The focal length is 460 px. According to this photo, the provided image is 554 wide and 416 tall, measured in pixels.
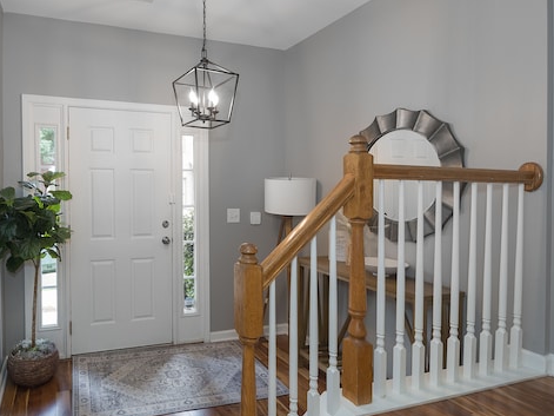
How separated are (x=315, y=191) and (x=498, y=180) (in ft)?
6.29

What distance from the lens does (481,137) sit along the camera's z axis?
2526 mm

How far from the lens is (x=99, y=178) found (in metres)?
3.81

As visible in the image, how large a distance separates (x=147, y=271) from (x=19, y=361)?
3.97 feet

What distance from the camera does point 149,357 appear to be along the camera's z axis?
3752 mm

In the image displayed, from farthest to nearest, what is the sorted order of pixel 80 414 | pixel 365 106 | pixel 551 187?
pixel 365 106
pixel 80 414
pixel 551 187

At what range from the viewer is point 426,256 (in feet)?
9.61

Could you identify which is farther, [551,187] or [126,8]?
[126,8]

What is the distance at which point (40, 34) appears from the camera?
358cm

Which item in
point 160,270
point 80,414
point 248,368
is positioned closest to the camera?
point 248,368

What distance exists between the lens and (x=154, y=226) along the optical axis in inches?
158

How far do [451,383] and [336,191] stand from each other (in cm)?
103

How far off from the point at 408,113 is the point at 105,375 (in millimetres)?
2825

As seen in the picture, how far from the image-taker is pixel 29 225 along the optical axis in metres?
3.00

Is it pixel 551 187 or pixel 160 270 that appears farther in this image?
pixel 160 270

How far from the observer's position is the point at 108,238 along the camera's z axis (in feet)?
12.7

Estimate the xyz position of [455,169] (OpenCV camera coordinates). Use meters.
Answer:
(0.77, -0.17, 2.02)

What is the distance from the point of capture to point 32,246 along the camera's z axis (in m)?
3.00

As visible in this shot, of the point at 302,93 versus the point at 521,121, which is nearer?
the point at 521,121

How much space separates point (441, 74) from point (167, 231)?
8.35 ft

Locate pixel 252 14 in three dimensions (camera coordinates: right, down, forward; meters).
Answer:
(-0.20, -1.52, 3.60)

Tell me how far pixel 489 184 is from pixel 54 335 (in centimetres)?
339

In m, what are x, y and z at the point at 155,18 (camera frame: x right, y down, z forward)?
(-0.97, -1.52, 3.65)
